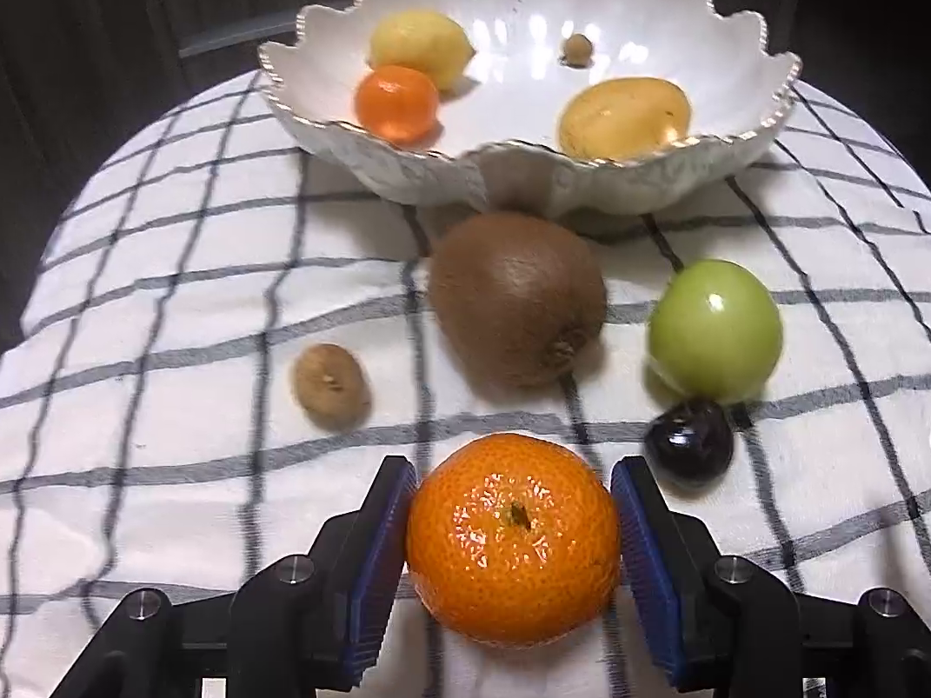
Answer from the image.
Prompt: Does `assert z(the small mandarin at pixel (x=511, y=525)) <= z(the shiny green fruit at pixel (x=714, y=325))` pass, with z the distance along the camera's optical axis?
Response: yes

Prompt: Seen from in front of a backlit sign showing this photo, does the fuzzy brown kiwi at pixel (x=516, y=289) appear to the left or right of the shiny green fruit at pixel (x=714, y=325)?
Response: left

